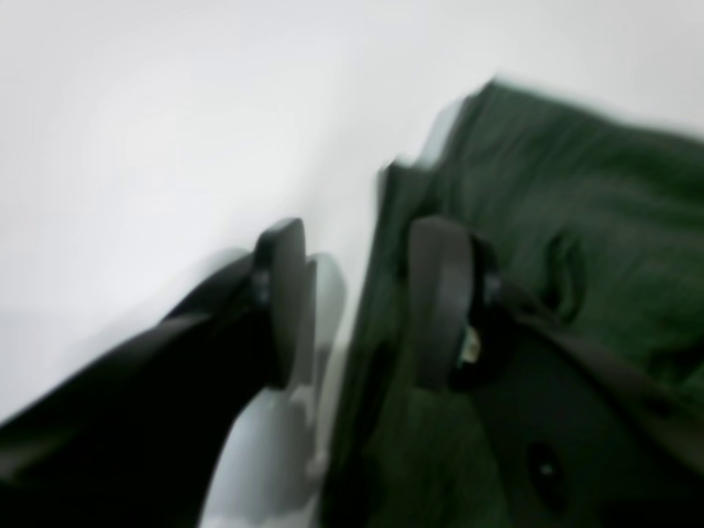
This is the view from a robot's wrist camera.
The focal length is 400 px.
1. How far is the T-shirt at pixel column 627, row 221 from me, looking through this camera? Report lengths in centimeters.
~16.6 centimeters.
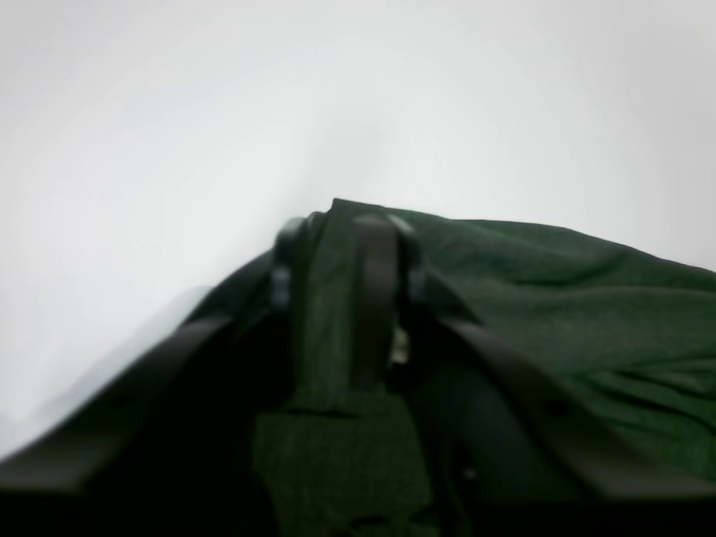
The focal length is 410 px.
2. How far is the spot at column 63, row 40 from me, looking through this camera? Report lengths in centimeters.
~15.5 centimeters.
